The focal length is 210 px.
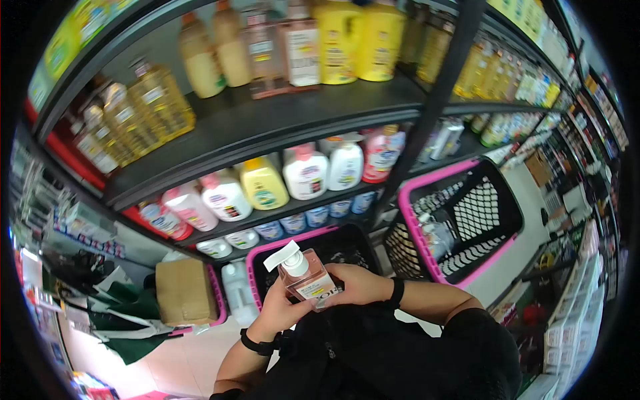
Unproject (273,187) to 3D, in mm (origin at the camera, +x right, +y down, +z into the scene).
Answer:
(-132, -26, 565)

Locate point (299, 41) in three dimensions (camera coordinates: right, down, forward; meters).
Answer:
(-0.040, -0.282, 0.294)

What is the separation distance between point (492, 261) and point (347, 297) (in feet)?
1.614

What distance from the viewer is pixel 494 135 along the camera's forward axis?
0.714m

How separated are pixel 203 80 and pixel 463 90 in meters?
0.680

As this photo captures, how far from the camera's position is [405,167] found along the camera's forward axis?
67.3cm

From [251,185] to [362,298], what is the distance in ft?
1.248

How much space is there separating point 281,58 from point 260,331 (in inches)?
20.57

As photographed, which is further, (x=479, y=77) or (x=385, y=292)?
(x=479, y=77)

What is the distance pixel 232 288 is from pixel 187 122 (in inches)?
31.05

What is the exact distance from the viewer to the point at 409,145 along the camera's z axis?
609 millimetres

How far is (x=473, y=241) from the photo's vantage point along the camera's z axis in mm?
813

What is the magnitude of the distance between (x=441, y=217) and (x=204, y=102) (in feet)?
3.776

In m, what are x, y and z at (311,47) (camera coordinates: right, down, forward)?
(-0.017, -0.279, 0.311)

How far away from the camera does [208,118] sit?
450 mm

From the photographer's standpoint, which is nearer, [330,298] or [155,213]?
[330,298]

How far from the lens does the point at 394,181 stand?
753mm

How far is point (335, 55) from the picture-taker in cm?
35.2

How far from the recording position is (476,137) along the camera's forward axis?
33.43 inches

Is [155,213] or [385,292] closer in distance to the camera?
[385,292]

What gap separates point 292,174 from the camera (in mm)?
551
